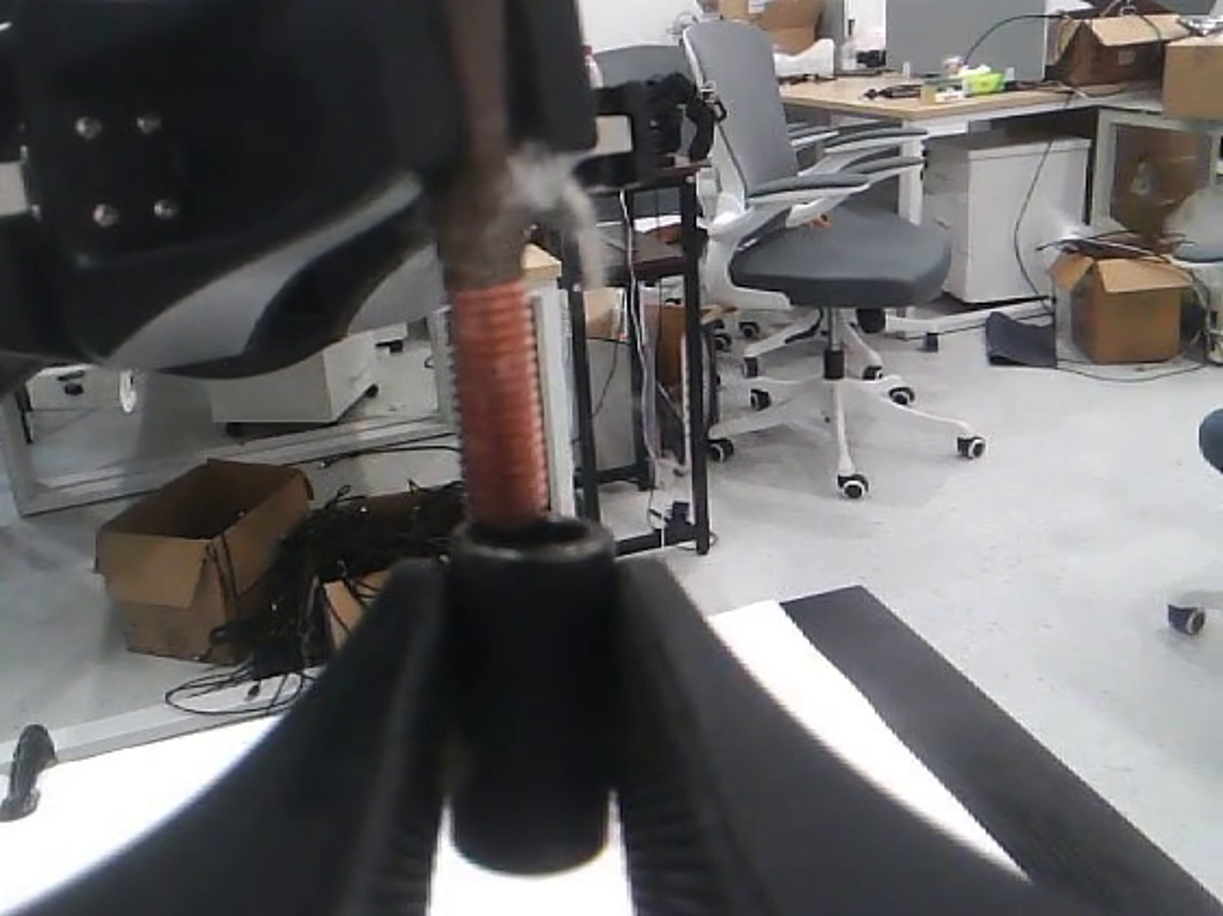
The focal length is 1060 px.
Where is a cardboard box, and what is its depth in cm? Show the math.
Pixel: (1191, 59)
Endpoints: (1192, 38), (1192, 118)
Span in the image = 118 − 38 = 80 px
Actual span ≈ 21.9 cm
Depth = focal length × actual span / span in the image = 1060 × 21.9 / 80 = 290.2 cm
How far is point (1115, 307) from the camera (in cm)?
304.7
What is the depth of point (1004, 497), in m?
2.44
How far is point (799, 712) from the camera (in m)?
0.67
